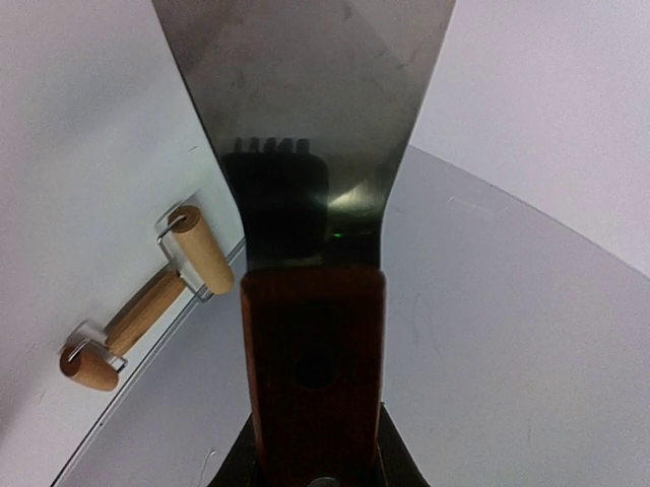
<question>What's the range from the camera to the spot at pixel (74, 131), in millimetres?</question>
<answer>170 millimetres</answer>
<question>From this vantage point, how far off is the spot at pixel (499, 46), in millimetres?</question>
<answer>251 millimetres</answer>
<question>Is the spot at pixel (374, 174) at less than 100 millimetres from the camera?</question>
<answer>yes</answer>
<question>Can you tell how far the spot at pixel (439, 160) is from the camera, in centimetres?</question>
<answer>44 centimetres</answer>
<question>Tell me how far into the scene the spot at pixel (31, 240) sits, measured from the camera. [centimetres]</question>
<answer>17 centimetres</answer>
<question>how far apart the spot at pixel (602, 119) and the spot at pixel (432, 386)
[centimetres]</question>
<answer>31 centimetres</answer>
